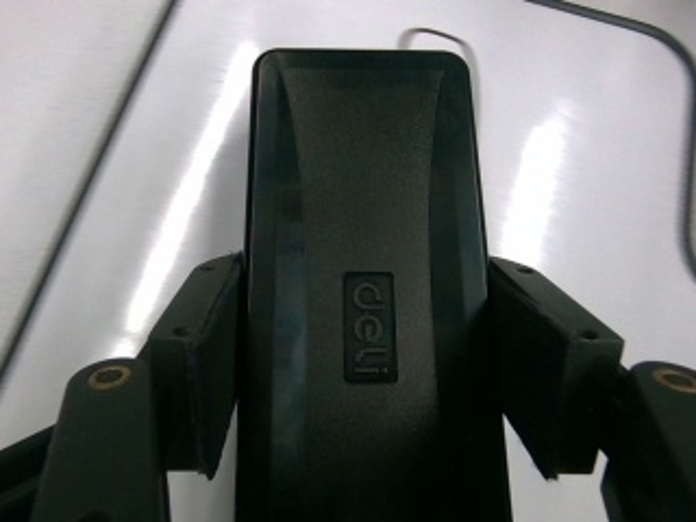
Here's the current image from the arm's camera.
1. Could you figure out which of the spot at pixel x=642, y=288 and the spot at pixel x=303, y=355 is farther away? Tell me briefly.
Probably the spot at pixel x=642, y=288.
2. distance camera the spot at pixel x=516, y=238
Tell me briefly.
13.3 cm.
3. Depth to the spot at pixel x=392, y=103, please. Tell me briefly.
Roughly 9.4 cm from the viewpoint.
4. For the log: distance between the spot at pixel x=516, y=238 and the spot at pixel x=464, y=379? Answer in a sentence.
I'd say 6.4 cm.
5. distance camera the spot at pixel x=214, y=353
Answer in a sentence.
Its depth is about 7.0 cm.
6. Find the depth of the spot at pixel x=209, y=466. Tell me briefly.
Maybe 7.0 cm.
